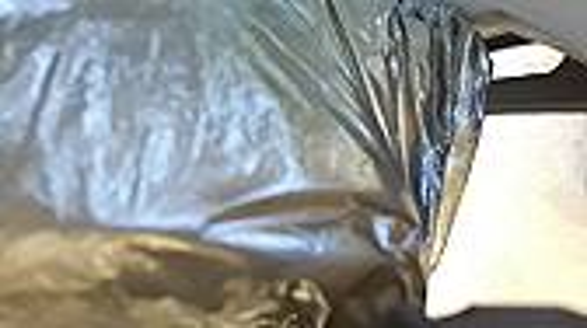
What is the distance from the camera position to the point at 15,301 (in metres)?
0.09

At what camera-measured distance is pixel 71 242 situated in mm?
97

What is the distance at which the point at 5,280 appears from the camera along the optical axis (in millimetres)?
91

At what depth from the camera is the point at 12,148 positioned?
0.10 meters

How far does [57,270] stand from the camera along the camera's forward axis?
96 millimetres

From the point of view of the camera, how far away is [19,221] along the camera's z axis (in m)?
0.09

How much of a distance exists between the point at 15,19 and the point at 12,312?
0.312 ft

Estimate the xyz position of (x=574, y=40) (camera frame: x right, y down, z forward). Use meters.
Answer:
(0.187, -0.083, 0.210)

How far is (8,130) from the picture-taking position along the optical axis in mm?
99

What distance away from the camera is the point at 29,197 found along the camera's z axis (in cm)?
9.6

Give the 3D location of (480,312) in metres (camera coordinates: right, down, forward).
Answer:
(0.047, 0.038, 0.080)

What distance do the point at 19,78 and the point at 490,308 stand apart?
15.8cm

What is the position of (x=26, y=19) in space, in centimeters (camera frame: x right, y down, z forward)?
(-9.2, -5.0, 10.9)

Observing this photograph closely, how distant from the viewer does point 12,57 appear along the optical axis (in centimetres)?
10.6
